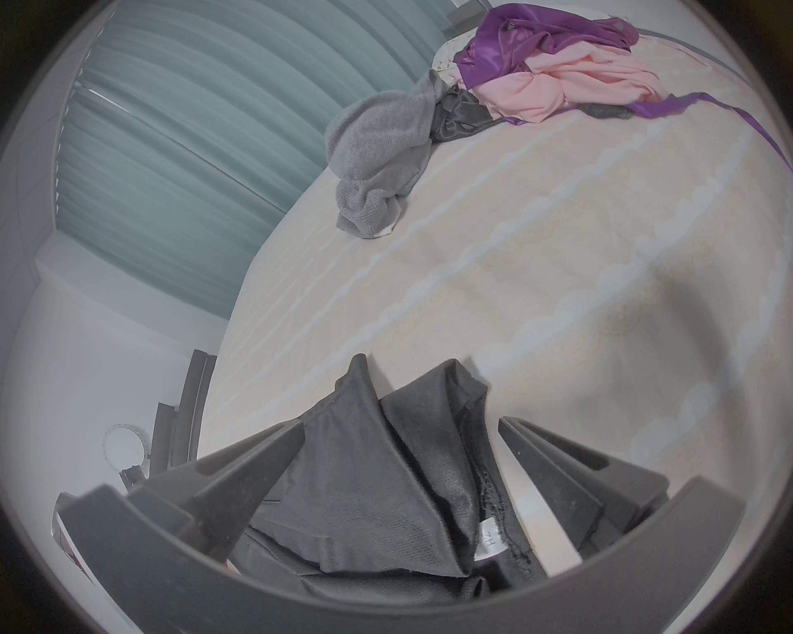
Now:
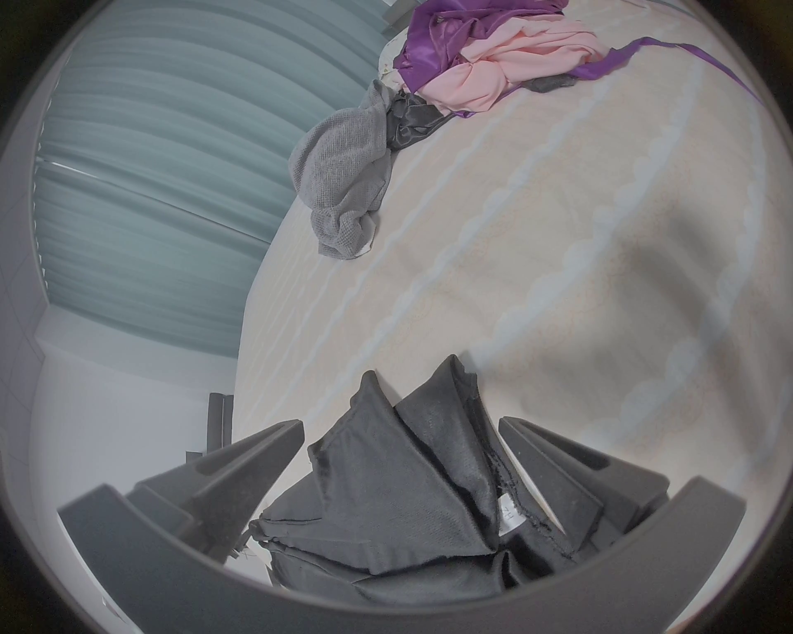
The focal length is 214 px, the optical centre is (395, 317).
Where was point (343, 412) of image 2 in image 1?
[325, 394]
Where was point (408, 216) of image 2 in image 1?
[438, 206]
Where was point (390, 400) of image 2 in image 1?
[378, 390]
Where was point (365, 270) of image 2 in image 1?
[381, 252]
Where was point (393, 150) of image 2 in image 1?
[434, 141]
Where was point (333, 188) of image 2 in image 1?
[367, 163]
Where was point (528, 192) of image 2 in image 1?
[571, 206]
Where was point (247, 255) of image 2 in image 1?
[260, 218]
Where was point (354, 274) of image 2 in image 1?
[369, 254]
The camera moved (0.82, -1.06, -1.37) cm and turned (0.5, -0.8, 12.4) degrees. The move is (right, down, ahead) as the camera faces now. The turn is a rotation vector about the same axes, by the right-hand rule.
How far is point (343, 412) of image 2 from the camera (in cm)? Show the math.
In image 1: (325, 394)
Lens distortion: small
Corrected for the turn = (325, 394) rotated by (-0.5, 0.8, -12.4) degrees = (346, 409)
Shift in x = 346 - 343 = 3 px, too small to triangulate
Estimated depth ≈ 21.0 cm
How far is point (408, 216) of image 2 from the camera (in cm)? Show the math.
In image 1: (438, 206)
Lens distortion: too large to triangulate
Estimated depth ≈ 21.5 cm
